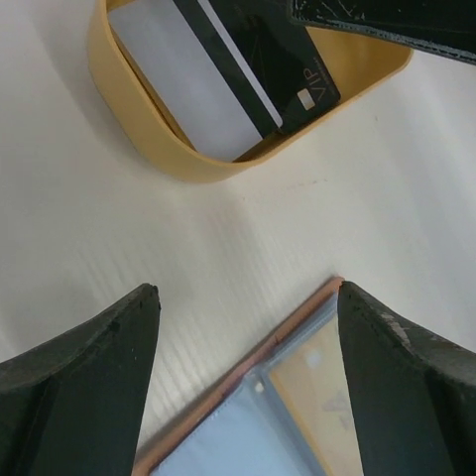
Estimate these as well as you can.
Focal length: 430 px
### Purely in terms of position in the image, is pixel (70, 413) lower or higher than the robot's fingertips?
Lower.

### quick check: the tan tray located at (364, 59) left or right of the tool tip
Right.

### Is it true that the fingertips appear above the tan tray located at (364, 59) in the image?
Nope.

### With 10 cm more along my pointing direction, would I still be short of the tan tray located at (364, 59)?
Yep.

